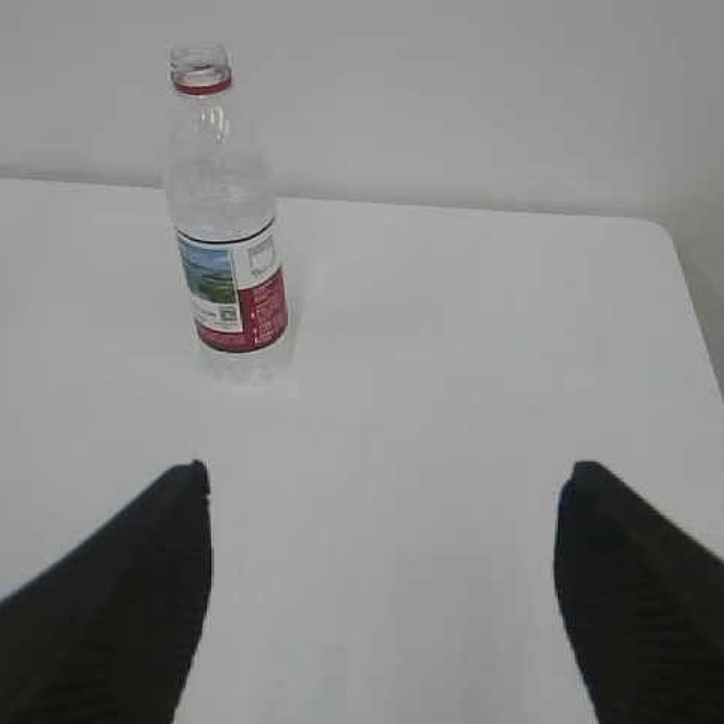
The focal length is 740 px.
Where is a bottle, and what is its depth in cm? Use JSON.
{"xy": [220, 195], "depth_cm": 42.2}
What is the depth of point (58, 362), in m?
0.531
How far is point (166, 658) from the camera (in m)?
0.094
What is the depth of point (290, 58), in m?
0.622
